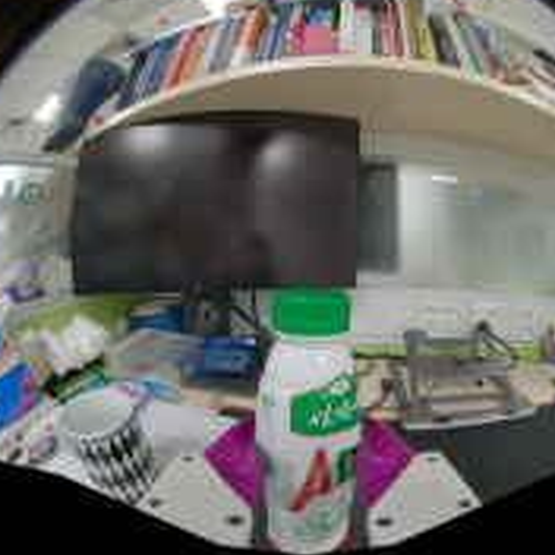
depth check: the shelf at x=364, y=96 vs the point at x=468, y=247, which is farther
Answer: point at x=468, y=247
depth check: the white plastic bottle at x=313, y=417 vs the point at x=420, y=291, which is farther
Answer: point at x=420, y=291
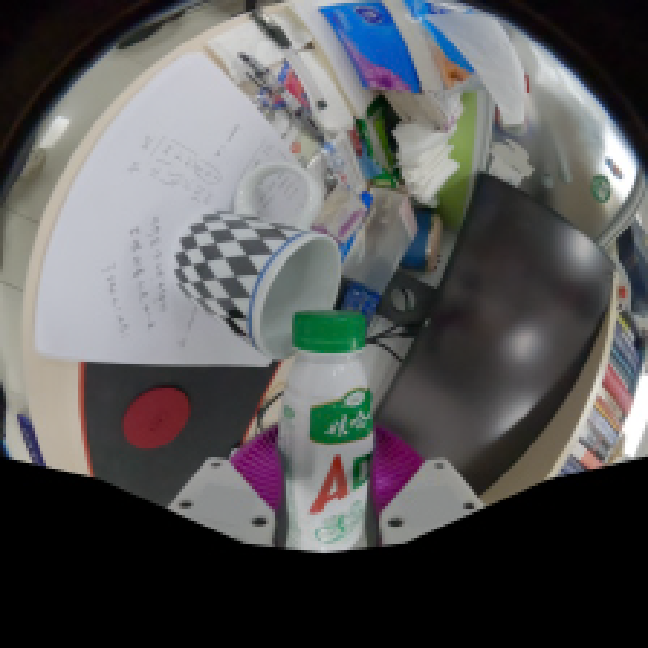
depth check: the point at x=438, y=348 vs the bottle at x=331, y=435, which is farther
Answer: point at x=438, y=348
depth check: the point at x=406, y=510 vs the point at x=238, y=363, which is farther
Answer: point at x=238, y=363
